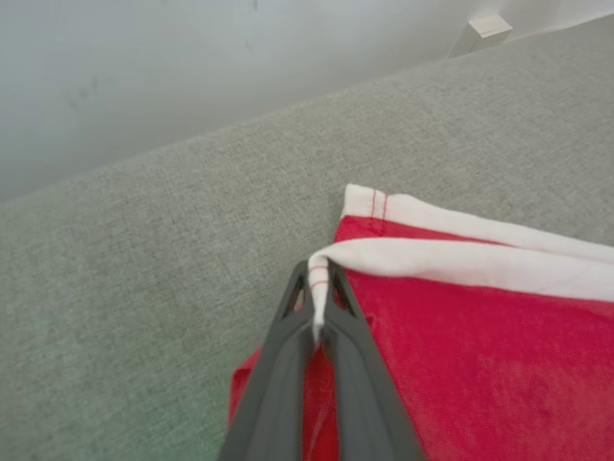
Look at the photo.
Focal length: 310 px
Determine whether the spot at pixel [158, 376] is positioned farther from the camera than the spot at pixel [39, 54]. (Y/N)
N
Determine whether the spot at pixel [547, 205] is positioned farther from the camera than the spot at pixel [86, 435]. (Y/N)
Y
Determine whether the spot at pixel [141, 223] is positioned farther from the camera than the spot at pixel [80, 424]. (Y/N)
Y
